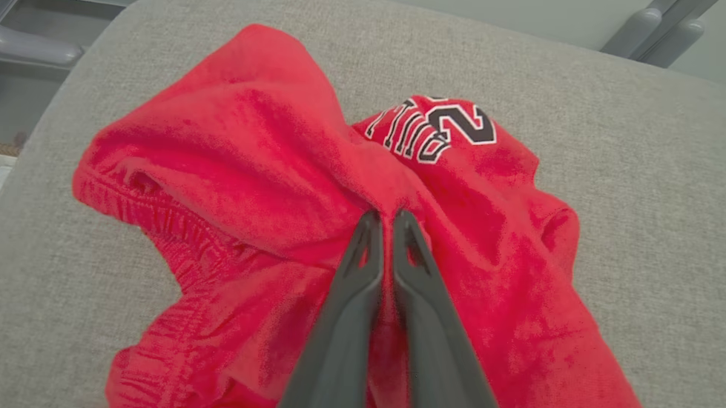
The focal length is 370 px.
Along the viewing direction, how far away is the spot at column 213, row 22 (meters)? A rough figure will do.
0.25 m
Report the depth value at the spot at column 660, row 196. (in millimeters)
202 mm
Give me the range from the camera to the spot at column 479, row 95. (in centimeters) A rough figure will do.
23 cm
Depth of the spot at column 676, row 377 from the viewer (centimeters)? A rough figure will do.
16 cm
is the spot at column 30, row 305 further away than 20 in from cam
No
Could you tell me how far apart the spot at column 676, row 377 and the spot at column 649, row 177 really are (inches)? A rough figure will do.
4 in
